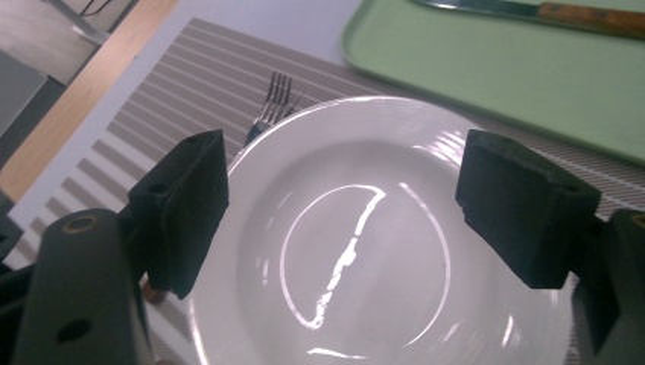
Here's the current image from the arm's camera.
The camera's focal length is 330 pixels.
Query: How far away from the viewer does point column 361, row 347 sit, in inches?
Result: 7.4
Query: point column 492, row 241 or point column 49, row 198 nearer to camera
Result: point column 492, row 241
Query: Which is nearer in depth, point column 288, row 196 or point column 253, row 19?
Result: point column 288, row 196
Query: How far back from the lens is point column 397, row 227, in inches?
Result: 8.3
Query: how far away is point column 583, row 52 from the camera in this shot
[inches]
Result: 8.8
Query: Measure point column 288, row 196 to point column 253, row 19, straight line. [inches]
Result: 8.1
